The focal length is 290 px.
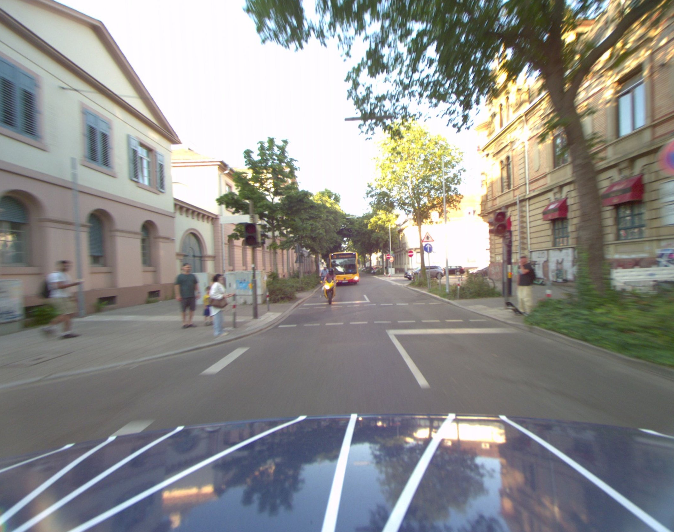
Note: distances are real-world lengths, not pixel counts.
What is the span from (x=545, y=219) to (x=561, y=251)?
1.81 meters

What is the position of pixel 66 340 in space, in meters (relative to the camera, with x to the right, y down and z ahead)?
(-6.42, 1.80, 7.33)

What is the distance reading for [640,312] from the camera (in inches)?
216

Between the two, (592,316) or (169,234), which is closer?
(592,316)

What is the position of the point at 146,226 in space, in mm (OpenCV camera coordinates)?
(-9016, -1873, 14510)

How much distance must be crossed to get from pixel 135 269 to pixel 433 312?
12.8 m

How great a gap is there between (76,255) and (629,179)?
64.7ft

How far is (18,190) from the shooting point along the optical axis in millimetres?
8853

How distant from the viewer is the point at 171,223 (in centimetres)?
1601

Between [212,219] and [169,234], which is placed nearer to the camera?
[169,234]

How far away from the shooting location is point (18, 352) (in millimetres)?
6740

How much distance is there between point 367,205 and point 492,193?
9.17m

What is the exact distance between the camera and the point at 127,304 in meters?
12.6

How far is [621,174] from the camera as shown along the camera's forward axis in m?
10.5

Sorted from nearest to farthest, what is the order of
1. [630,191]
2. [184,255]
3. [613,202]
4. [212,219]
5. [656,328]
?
[656,328], [630,191], [613,202], [184,255], [212,219]

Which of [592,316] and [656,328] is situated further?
[592,316]

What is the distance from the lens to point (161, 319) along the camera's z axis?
1066 centimetres

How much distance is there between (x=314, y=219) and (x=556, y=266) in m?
16.8

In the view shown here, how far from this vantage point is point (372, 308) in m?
11.8

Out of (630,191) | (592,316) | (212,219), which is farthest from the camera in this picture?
(212,219)

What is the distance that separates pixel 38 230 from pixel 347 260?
62.4 feet

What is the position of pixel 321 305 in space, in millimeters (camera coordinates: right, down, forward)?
(-666, 1902, 13872)

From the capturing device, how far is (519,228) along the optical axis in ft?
54.1
